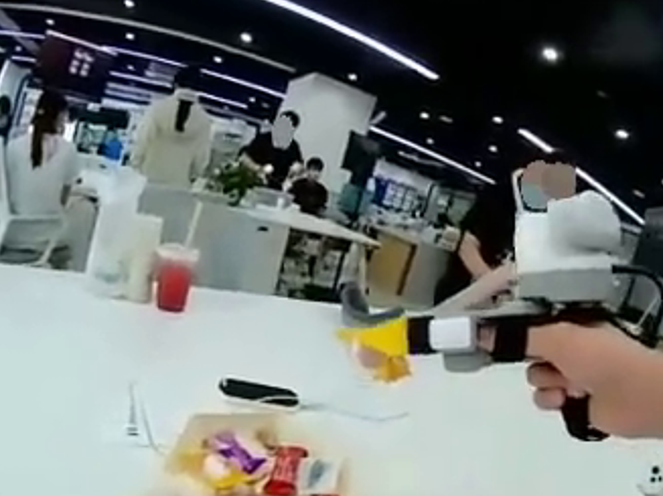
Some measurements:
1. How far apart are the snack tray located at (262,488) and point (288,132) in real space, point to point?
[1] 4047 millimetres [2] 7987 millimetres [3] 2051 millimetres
1
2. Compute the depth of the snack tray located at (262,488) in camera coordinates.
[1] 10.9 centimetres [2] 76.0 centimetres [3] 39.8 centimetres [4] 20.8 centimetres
3
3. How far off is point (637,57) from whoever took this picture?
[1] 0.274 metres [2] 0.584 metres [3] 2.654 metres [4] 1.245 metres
3
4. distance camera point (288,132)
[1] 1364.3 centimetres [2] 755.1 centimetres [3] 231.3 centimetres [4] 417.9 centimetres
4
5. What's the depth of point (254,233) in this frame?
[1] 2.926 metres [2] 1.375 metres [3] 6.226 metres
1
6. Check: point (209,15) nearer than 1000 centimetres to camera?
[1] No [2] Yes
2
